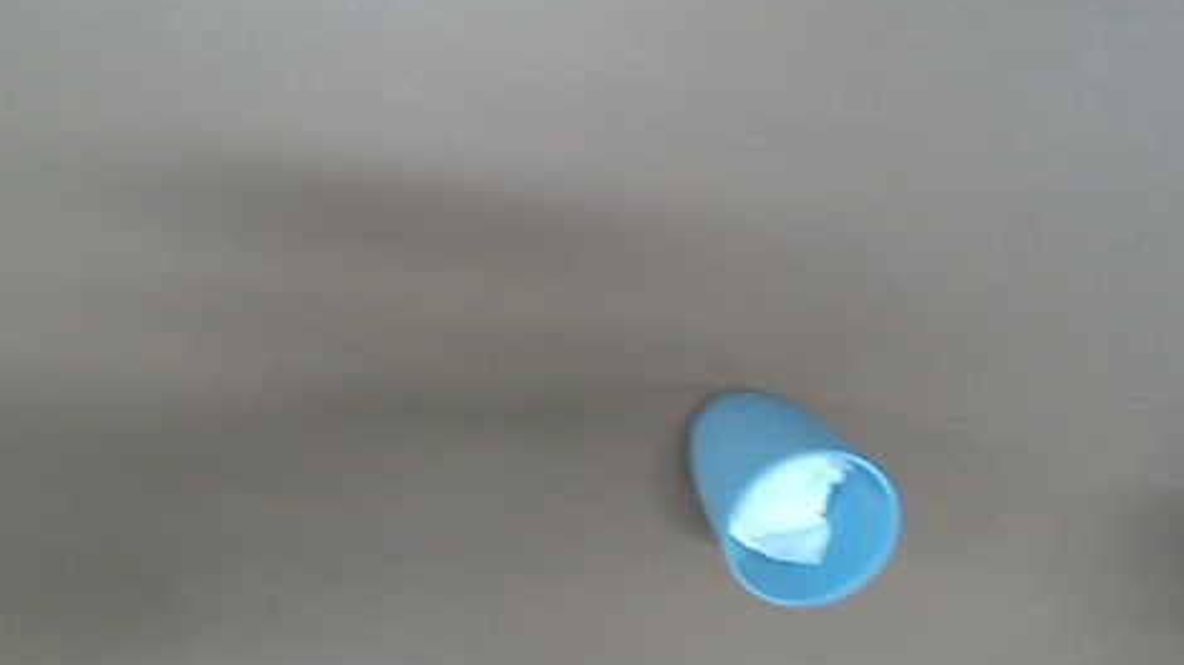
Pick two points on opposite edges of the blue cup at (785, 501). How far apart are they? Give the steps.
Physical size ≈ 11.8 cm
Opposite edges: (697, 413), (866, 582)
Size in the image = √((866 − 697)² + (582 − 413)²) = 239 px
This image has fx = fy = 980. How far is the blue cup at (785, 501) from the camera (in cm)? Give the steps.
Distance from the camera = focal length × physical size ÷ size in the image = 980 × 11.8 ÷ 239 = 48.4 cm
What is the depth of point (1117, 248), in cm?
51.1
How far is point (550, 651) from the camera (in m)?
0.573
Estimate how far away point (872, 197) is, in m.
0.492
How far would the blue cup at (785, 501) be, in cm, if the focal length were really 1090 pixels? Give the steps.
Distance from the camera = focal length × physical size ÷ size in the image = 1090 × 11.8 ÷ 239 = 53.8 cm
